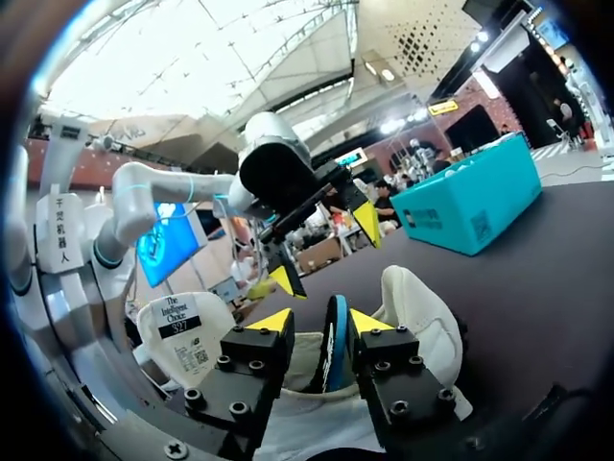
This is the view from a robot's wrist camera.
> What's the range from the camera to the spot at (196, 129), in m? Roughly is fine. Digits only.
3.7
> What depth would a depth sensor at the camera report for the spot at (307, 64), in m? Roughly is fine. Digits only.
3.8
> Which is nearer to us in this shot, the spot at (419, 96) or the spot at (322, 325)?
spot at (322, 325)
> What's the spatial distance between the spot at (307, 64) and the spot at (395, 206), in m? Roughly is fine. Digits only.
5.3
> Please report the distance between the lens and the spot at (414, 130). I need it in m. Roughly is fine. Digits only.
5.1
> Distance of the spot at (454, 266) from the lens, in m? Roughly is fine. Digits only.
0.3
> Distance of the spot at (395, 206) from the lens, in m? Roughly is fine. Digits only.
0.6
